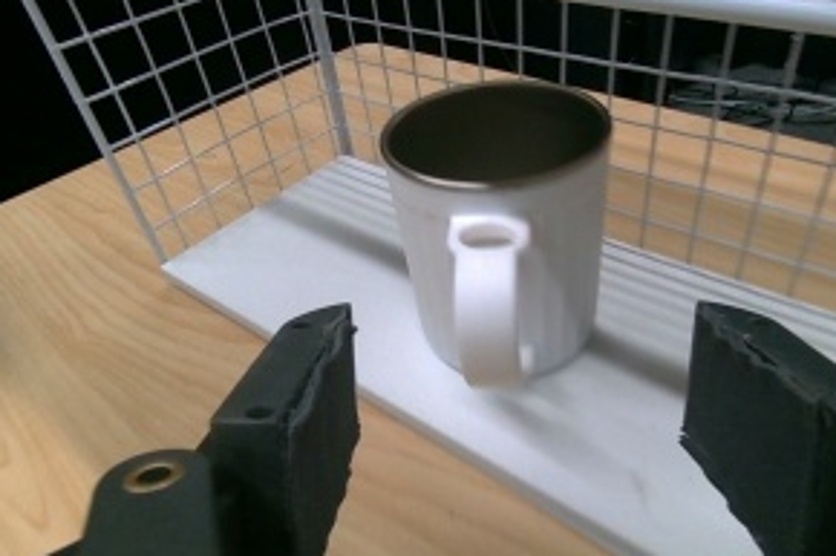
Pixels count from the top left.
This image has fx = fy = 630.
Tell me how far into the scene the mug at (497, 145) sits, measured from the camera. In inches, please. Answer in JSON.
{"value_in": 11.1}
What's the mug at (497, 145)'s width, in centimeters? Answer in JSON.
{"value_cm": 7.5}
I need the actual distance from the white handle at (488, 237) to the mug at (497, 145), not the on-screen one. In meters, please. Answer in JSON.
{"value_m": 0.087}
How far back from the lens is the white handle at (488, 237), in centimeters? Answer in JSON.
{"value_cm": 21.0}
